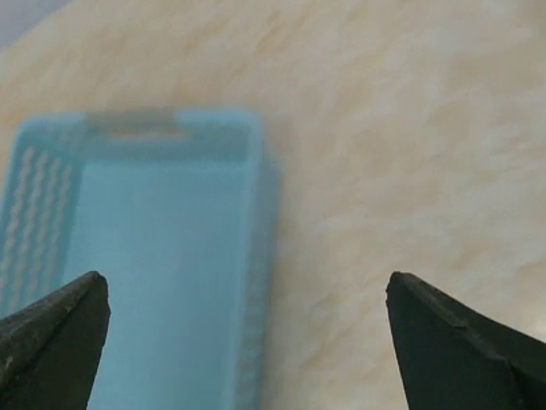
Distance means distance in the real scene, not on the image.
What's the length of the vector from pixel (415, 14) to pixel (409, 159)? Answer: 12.4 cm
Depth-wise, pixel (177, 103) or pixel (469, 345): which comes first? Answer: pixel (469, 345)
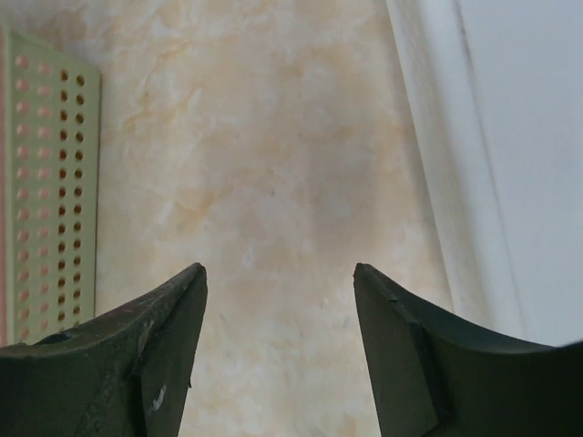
What's the length of the vector from pixel (230, 309) to pixel (506, 144)? Answer: 22.4 cm
Depth-wise, pixel (230, 309) or pixel (506, 144): which comes first? Answer: pixel (506, 144)
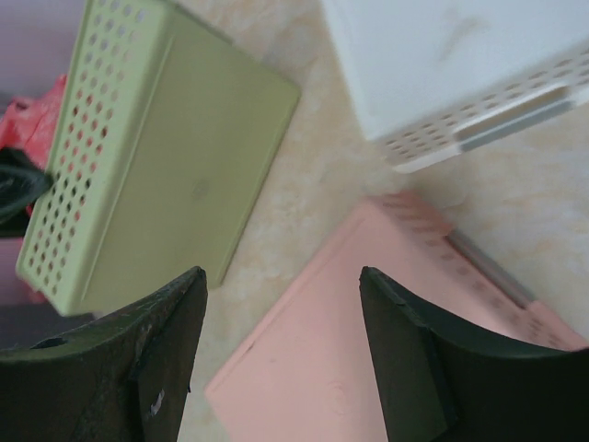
What's the length of the vector from pixel (222, 179) to pixel (346, 326)? Answer: 20.5 cm
Depth-wise, pixel (422, 100) or pixel (222, 179): which comes first? Answer: pixel (422, 100)
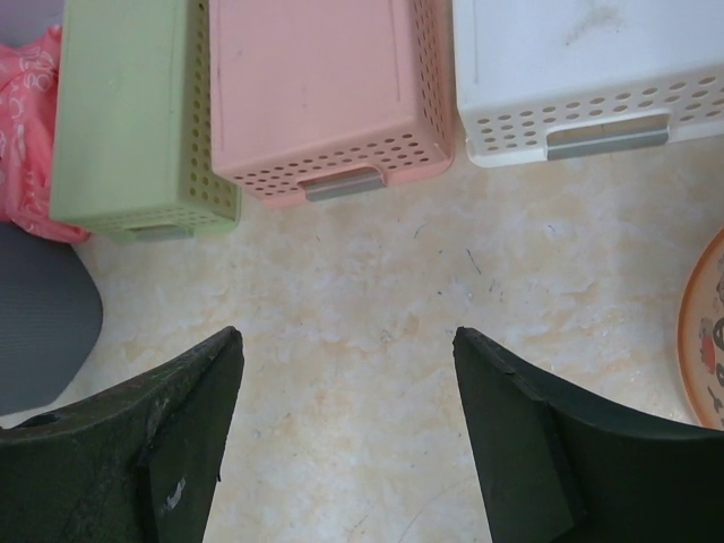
What's the length of the vector from pixel (635, 327) to pixel (92, 505)? Answer: 35.0 cm
Depth-wise, pixel (92, 505) or pixel (42, 321): which comes first? Answer: pixel (92, 505)
